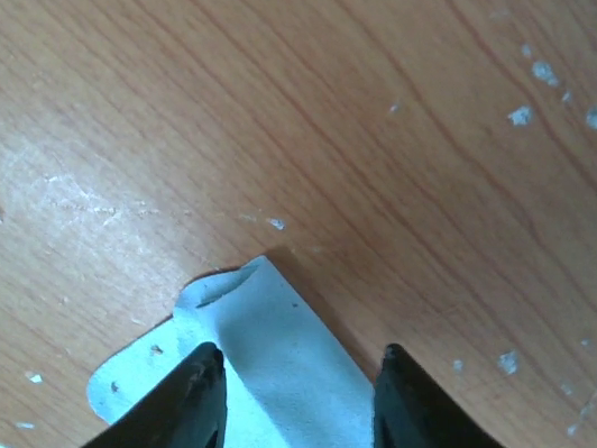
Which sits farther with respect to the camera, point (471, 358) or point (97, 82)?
point (471, 358)

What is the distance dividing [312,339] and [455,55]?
0.068m

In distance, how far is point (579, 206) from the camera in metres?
0.095

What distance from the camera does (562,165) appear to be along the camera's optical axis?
0.093m

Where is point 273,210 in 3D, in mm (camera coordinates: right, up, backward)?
(-6, 3, -97)

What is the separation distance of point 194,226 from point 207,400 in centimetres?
3.7

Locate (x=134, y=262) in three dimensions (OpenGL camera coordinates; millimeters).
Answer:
(-38, -9, -101)

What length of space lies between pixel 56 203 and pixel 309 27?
0.067 meters

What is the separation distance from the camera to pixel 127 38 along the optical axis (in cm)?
8.5

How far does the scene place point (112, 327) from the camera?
0.107 m

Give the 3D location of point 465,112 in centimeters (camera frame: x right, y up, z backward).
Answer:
(3.4, 2.3, -8.9)

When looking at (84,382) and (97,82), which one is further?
(84,382)

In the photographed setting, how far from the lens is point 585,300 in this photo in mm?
103

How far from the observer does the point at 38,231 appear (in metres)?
0.099

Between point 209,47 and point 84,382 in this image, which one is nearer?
point 209,47

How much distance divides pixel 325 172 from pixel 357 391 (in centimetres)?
5.3

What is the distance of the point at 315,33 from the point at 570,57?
2.00 inches

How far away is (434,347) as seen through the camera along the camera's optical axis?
0.353 feet

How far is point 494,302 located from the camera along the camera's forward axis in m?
0.103

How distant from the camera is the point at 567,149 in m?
0.092

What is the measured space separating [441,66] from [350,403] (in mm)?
78
